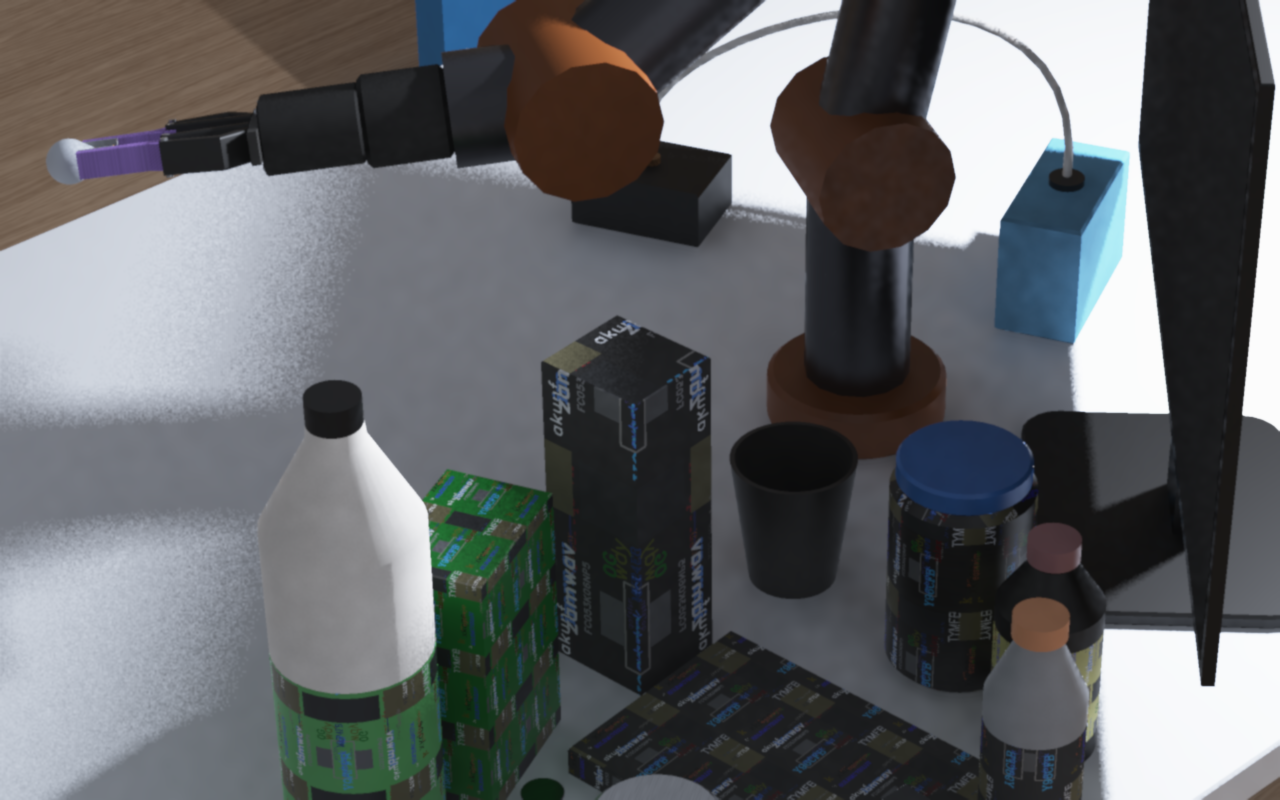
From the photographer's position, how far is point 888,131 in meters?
2.036

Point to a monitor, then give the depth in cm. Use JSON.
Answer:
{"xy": [1202, 355], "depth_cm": 182.0}

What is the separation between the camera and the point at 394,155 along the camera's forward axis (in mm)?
1937

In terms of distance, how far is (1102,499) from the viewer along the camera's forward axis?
6.900 feet

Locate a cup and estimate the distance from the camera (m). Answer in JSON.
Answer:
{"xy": [793, 505], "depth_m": 1.986}

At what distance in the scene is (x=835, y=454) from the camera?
2.038 m

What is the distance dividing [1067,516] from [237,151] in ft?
1.881

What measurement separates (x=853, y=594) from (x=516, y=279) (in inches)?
17.07

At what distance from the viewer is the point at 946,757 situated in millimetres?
1884

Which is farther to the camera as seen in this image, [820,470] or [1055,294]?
[1055,294]

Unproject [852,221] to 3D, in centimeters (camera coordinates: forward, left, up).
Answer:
(206.5, -13.2, 11.1)

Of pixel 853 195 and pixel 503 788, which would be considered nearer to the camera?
pixel 503 788

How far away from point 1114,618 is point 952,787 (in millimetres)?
202

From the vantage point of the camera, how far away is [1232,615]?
2.002 metres

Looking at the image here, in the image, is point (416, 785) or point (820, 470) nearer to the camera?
point (416, 785)

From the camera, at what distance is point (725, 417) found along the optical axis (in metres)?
2.205

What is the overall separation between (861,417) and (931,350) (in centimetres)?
9.2

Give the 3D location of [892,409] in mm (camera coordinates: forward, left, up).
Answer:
(2147, -163, -6)

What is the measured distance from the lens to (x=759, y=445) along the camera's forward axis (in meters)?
2.042
